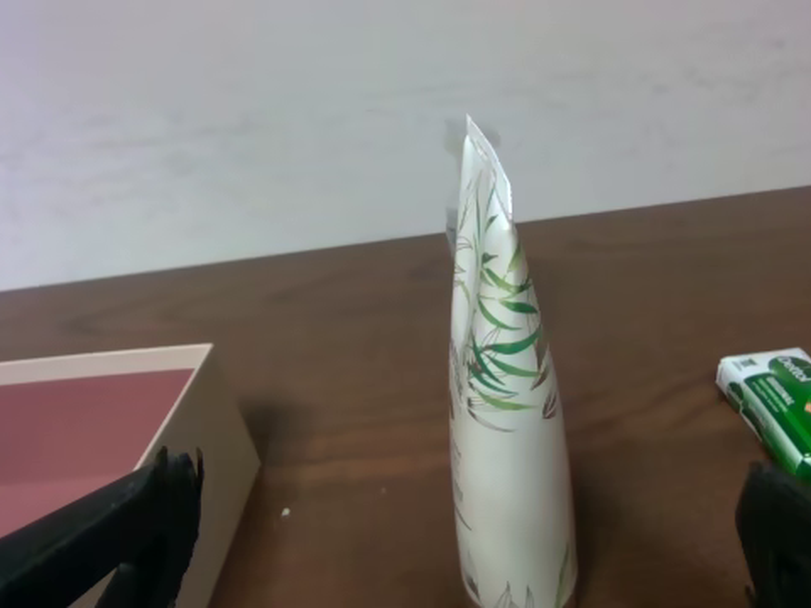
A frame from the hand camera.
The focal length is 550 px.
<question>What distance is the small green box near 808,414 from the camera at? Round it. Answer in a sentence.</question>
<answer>Measured from the camera, the small green box near 808,414 is 29 cm away.</answer>
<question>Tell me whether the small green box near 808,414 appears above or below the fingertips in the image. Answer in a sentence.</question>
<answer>The small green box near 808,414 appears above the fingertips in the image.</answer>
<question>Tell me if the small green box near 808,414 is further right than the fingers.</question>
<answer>Yes</answer>
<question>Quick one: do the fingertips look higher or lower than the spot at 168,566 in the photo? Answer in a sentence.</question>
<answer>The fingertips are higher in the photo.</answer>
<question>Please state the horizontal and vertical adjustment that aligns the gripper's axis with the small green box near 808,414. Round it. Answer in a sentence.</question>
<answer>The in-plane displacement from the gripper axis to the small green box near 808,414 amounts to 18 cm right and 10 cm down.</answer>
